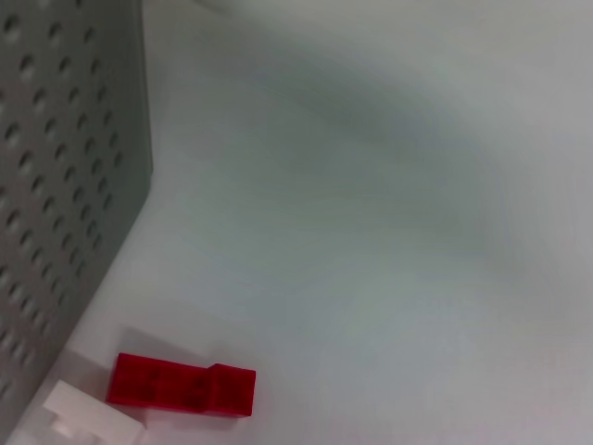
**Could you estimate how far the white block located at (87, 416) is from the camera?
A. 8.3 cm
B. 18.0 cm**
B. 18.0 cm

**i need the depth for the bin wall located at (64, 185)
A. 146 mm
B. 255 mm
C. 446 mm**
A. 146 mm

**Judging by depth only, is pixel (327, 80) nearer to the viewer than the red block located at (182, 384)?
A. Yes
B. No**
B. No

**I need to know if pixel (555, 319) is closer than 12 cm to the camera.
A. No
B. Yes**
A. No

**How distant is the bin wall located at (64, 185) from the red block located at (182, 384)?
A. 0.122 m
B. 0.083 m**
B. 0.083 m

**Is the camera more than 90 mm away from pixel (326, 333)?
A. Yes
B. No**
A. Yes

